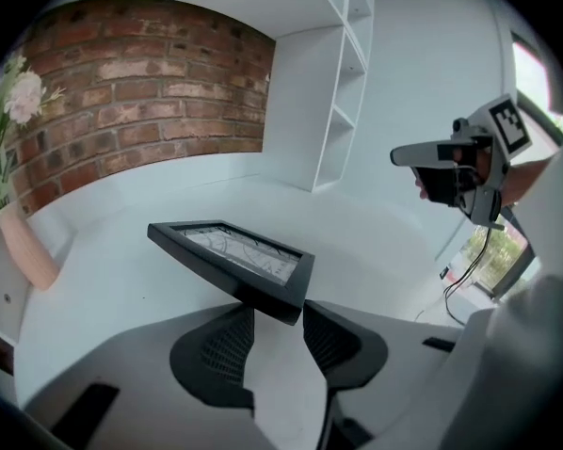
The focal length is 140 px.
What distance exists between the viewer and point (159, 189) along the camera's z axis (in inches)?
10.86

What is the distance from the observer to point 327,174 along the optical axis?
2.062 ft

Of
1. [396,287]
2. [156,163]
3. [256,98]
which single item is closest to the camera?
[396,287]

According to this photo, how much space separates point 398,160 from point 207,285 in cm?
27.7

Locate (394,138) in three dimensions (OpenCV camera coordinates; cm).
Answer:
(45.7, -34.9, 43.9)

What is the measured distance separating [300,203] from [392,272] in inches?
9.53

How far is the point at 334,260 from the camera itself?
0.668 feet

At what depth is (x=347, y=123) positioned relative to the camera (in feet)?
1.44

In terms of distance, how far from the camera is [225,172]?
0.41 m

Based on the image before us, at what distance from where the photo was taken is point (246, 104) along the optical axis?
16.45 inches

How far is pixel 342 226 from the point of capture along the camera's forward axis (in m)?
0.29

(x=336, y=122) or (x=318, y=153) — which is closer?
(x=318, y=153)

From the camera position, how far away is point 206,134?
0.38 m

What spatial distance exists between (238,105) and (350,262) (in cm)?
57.3

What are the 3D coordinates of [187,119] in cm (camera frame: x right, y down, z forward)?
(-26.4, -30.7, 30.8)

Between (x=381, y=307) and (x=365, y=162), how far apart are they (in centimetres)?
60.1

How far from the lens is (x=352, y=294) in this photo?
6.19 inches

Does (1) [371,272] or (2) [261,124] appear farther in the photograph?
(2) [261,124]

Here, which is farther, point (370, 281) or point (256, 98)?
point (256, 98)

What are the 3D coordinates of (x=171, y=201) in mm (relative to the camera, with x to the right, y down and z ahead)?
(-242, -53, 266)

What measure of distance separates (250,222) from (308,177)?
0.26m

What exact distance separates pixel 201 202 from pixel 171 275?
0.18m

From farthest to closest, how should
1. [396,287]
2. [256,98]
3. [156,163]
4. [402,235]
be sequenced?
[256,98] > [402,235] > [156,163] > [396,287]
